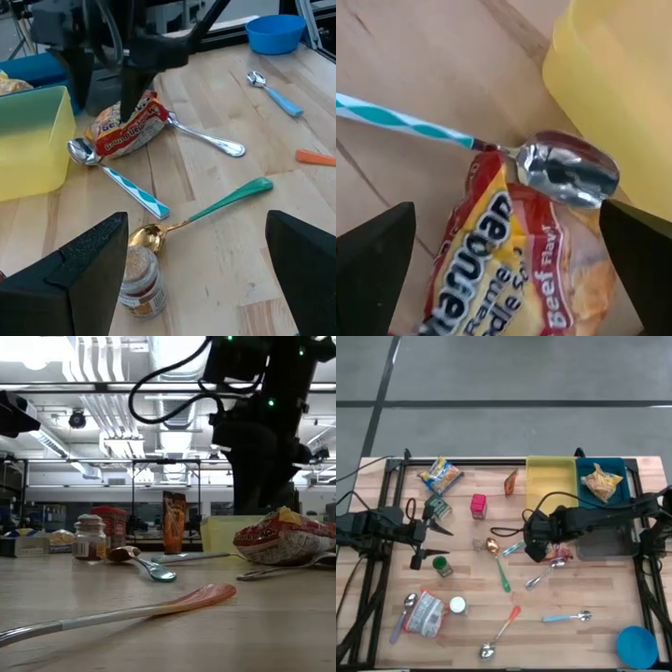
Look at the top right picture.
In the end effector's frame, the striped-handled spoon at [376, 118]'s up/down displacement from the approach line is 0.023 meters up.
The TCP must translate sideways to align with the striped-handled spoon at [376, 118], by 0.069 meters to the left.
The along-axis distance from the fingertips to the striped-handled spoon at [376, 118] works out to 0.063 meters.
